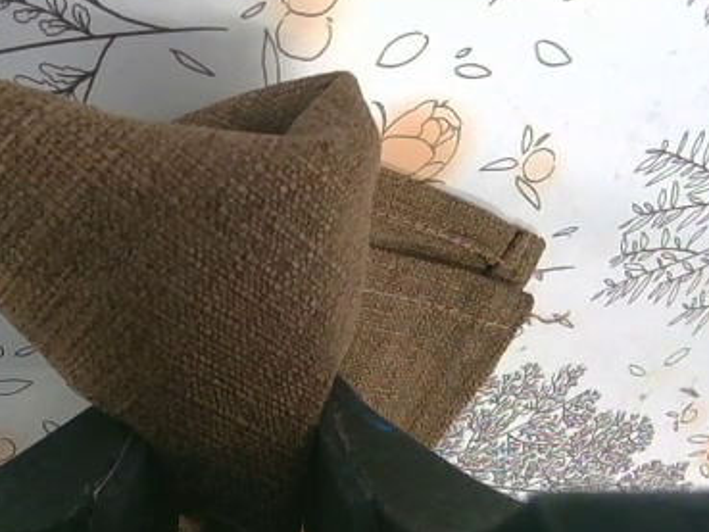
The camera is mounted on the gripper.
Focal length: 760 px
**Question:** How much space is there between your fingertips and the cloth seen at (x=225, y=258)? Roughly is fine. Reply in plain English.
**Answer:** Distance is 6 centimetres.

